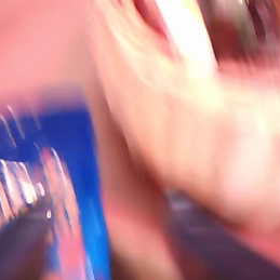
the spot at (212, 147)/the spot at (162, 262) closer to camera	The spot at (212, 147)
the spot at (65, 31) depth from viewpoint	39 cm
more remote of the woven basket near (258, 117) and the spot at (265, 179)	The spot at (265, 179)
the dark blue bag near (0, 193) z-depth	24 cm
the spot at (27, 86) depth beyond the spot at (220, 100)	13 cm
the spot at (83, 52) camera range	38 cm
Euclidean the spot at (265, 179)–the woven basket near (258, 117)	6 cm
